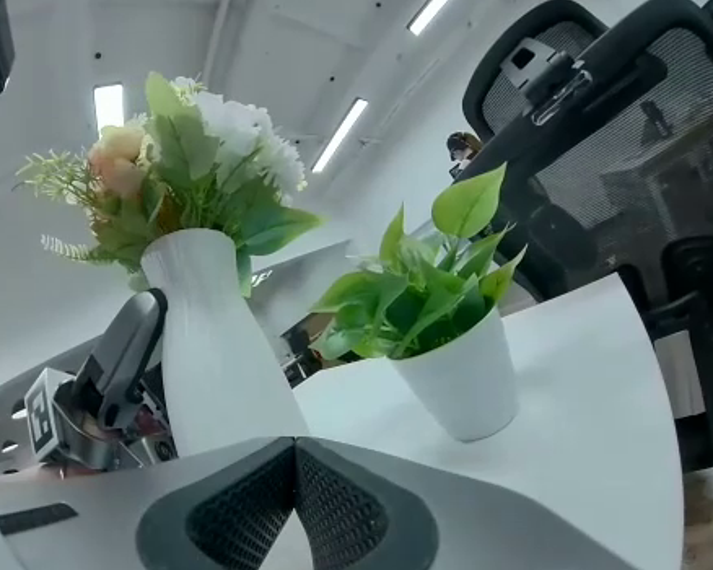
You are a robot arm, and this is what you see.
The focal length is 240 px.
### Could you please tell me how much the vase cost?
I'm sorry, but the photo doesn't show what the vase cost.

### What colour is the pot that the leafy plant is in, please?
The pot is white.

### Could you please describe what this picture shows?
A gripper points towards a tabletop holding a vase of flowers and a leafy potted plant, with another mechanical device to the left, mesh-backed office chairs to the right, and ceiling lights above.

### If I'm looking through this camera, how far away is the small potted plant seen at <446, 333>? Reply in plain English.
Estimated at 190 mm.

